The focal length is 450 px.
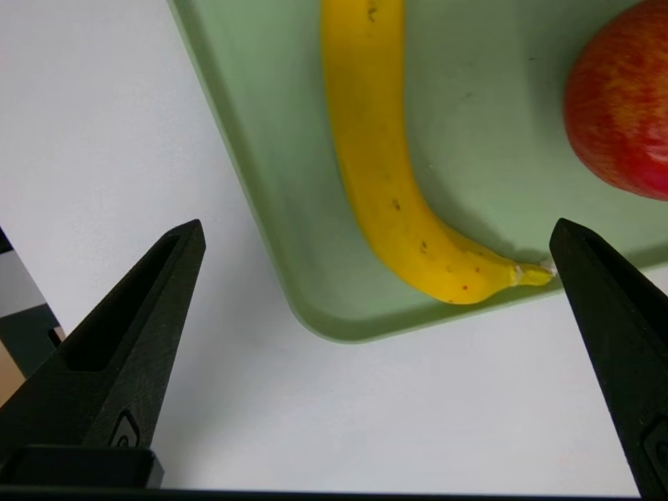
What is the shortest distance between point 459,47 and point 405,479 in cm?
26.0

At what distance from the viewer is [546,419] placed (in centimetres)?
27.7

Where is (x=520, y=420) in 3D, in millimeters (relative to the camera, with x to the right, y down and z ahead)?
(115, 105, 277)

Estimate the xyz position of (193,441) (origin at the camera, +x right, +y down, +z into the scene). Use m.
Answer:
(-0.090, 0.123, 0.289)

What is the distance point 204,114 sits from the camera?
0.217 metres

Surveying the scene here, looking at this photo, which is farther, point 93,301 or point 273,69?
point 93,301

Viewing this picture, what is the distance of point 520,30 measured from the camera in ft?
0.656

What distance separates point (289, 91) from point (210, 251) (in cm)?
9.3

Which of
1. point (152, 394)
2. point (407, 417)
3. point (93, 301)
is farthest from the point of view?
point (407, 417)

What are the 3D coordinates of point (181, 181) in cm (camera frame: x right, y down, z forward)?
(-7.7, -3.5, 22.9)

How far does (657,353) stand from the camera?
0.246ft

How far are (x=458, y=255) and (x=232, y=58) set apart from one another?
0.138 metres

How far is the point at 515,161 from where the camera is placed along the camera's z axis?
0.220 meters

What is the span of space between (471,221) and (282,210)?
97 millimetres

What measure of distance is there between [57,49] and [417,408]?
10.61 inches

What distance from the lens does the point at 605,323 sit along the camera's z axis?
9.2 cm

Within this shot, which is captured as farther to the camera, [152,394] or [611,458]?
[611,458]

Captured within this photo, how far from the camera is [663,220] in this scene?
9.00 inches

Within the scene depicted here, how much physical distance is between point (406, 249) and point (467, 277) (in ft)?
0.116

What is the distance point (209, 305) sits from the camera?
0.832 feet

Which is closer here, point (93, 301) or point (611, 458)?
point (93, 301)

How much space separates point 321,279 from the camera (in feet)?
0.806

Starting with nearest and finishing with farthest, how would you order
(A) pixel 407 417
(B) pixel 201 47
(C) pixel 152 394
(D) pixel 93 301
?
(C) pixel 152 394, (B) pixel 201 47, (D) pixel 93 301, (A) pixel 407 417
